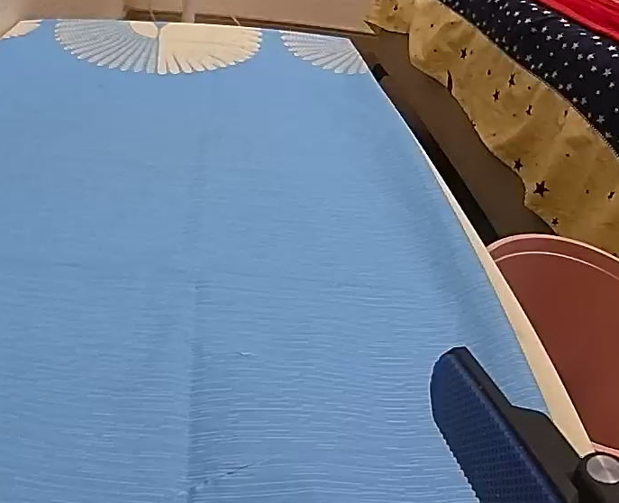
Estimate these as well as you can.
Of the spot at pixel 553,5 and the spot at pixel 129,0, the one farther from the camera is the spot at pixel 129,0.
In this image, the depth of the spot at pixel 339,456 is roughly 24.1 centimetres.
Seen from the camera, the spot at pixel 314,195 lies at a depth of 41.0 centimetres.
